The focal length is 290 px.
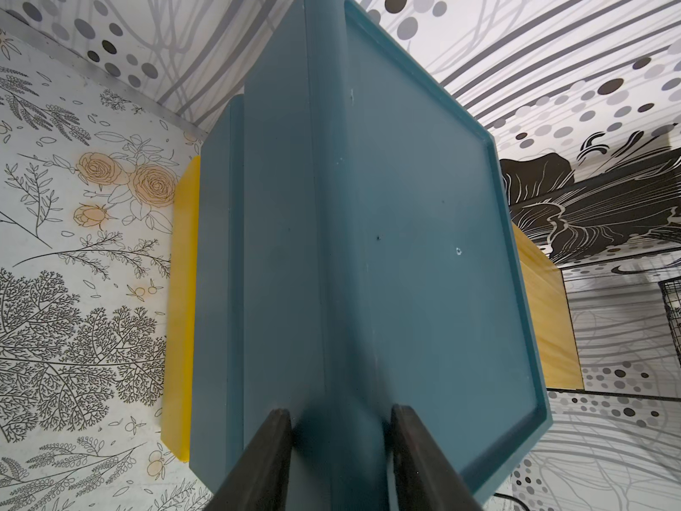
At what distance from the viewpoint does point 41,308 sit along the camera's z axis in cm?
19.7

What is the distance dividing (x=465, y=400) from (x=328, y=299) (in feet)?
0.318

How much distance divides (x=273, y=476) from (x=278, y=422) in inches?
0.53

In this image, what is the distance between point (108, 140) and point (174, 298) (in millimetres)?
142

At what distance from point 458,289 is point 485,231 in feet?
0.209

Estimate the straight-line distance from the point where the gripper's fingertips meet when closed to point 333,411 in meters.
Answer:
0.019

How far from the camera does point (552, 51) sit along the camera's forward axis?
24.3 centimetres

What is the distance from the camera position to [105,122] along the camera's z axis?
24.6cm

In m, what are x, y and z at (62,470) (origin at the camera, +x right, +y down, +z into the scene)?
(-0.188, 0.136, 0.188)

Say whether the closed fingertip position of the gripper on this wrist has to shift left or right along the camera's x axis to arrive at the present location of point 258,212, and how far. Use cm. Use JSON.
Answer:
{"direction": "left", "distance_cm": 3.7}

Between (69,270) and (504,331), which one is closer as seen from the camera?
(504,331)

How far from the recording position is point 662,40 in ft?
0.751

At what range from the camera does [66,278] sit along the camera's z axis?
0.209 meters

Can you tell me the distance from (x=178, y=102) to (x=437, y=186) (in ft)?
0.918

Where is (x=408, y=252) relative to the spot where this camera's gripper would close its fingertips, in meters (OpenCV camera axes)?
(0.033, -0.052, 0.038)

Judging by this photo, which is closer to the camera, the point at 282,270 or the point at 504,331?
the point at 282,270

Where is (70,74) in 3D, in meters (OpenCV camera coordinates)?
(-0.226, -0.142, 0.236)

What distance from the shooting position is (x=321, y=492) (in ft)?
0.257

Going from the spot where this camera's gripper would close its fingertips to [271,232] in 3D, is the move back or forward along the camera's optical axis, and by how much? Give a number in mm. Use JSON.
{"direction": "forward", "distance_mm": 27}

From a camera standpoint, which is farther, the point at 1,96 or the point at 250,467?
the point at 1,96

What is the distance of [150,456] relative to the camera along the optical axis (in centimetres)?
22.1

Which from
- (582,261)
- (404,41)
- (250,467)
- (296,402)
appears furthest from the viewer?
(582,261)

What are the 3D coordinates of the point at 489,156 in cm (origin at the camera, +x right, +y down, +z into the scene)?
(11.9, -7.4, 23.1)

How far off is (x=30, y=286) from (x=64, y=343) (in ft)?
0.141

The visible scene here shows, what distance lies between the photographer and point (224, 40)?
240 millimetres

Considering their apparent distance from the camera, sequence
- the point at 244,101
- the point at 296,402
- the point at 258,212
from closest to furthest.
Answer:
the point at 296,402, the point at 258,212, the point at 244,101

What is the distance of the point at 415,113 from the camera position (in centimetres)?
16.7
